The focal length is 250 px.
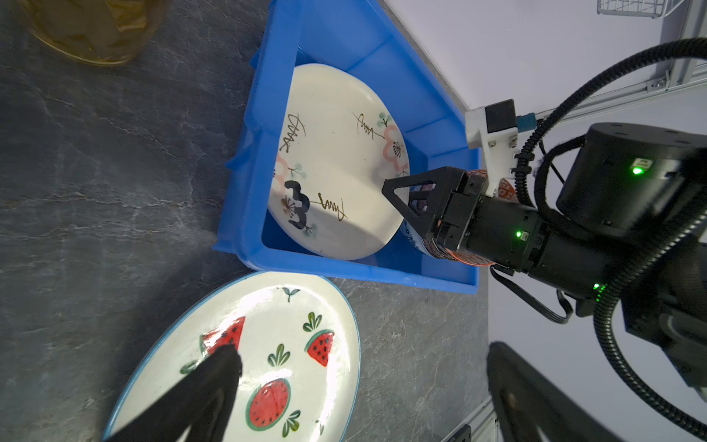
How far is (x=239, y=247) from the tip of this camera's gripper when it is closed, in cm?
8.6

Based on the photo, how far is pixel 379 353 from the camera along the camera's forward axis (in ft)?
1.18

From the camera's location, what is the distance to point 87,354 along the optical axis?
159mm

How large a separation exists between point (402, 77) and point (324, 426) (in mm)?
375

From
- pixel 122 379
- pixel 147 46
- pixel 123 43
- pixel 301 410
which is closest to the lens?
pixel 123 43

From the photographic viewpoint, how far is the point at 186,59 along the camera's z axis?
0.680 feet

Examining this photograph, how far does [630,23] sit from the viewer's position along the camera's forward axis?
0.47 meters

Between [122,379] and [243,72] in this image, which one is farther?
[243,72]

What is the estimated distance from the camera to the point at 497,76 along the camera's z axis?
0.61 metres

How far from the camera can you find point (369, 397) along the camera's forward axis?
337 mm

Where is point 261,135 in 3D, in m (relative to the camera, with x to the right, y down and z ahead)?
(-0.058, -0.046, 0.149)

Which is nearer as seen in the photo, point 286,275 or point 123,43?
point 123,43

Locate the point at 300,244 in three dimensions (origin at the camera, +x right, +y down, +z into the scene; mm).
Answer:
(-55, 24, 237)

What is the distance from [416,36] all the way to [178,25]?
1.474 ft

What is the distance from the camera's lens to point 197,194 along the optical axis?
0.681 ft

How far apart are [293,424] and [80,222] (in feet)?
0.74

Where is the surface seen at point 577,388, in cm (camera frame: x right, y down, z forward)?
(50.7, 37.0, 57.6)

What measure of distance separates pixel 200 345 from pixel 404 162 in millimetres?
293

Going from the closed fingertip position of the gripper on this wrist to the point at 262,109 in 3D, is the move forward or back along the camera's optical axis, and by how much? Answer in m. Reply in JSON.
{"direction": "forward", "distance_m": 0.056}

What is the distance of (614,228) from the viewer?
162 millimetres

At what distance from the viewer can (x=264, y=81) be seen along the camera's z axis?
0.499ft

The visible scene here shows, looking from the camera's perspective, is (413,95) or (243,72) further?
(413,95)

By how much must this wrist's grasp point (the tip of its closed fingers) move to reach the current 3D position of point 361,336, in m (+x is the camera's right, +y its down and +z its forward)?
(0.005, 0.098, 0.240)

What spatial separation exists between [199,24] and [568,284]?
0.36 meters

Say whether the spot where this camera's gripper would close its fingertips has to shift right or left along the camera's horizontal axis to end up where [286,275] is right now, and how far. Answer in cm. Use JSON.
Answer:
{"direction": "left", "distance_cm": 6.3}

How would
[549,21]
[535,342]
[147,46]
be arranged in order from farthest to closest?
[535,342] → [549,21] → [147,46]

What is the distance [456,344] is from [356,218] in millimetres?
406
